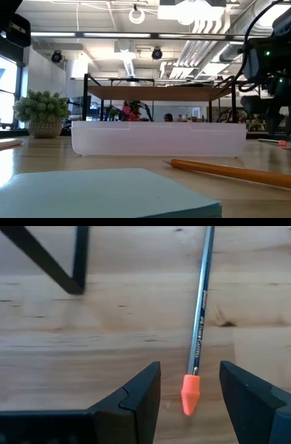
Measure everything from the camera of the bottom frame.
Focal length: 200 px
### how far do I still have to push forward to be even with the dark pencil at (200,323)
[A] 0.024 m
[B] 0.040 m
[B] 0.040 m

